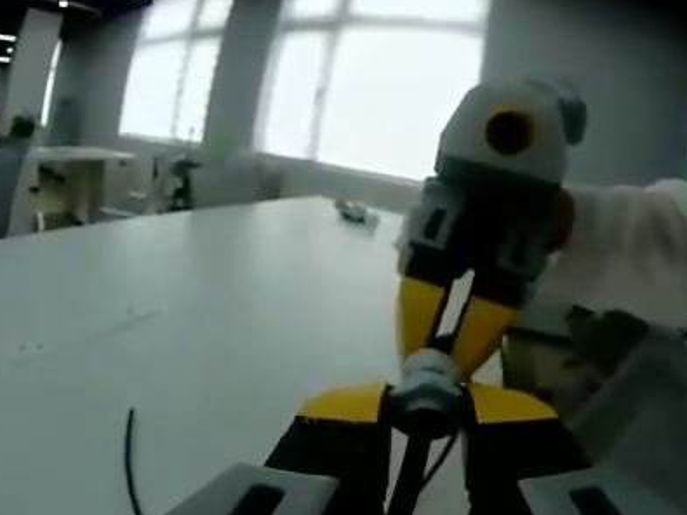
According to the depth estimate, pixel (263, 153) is 2.84m from the camera.
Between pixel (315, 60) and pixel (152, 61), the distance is 2.12m.
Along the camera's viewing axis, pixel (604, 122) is 1.75m out.
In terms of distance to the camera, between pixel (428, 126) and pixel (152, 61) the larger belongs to pixel (152, 61).
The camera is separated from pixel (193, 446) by 0.34m.
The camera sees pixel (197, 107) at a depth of 3.02m.
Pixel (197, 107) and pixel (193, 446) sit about 3.32m from each other.
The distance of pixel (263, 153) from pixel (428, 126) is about 1.33m.
